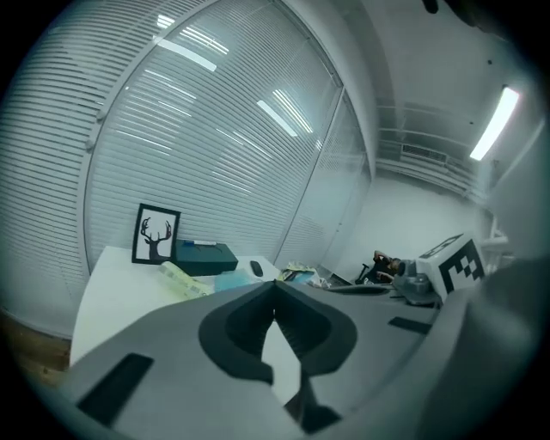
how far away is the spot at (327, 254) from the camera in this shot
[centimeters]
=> 184.7 cm
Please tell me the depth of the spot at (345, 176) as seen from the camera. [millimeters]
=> 1320 mm
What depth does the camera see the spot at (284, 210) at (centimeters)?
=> 83.8 cm
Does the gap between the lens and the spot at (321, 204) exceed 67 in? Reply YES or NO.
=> NO
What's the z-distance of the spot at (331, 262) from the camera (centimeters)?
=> 217.4 cm
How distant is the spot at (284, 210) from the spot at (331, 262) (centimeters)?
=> 184.7 cm
